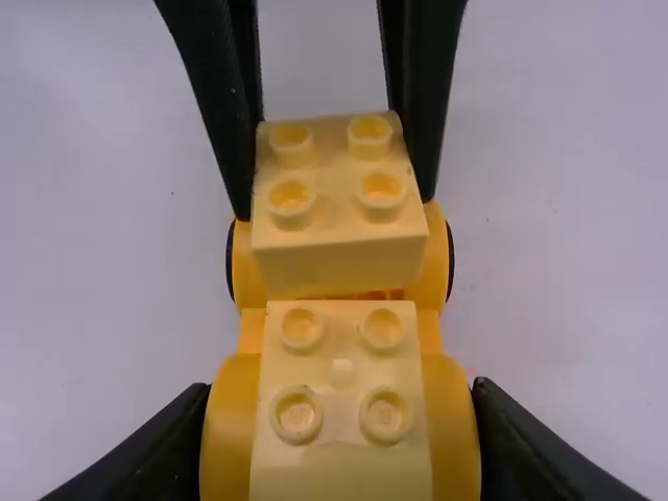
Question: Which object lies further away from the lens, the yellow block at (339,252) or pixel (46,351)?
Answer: pixel (46,351)

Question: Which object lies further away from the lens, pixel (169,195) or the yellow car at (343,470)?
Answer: pixel (169,195)

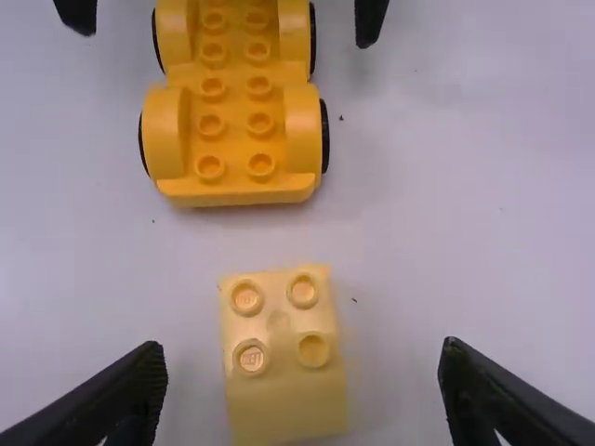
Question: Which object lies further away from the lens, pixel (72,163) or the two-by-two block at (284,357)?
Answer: pixel (72,163)

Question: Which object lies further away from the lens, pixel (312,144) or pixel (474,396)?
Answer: pixel (312,144)

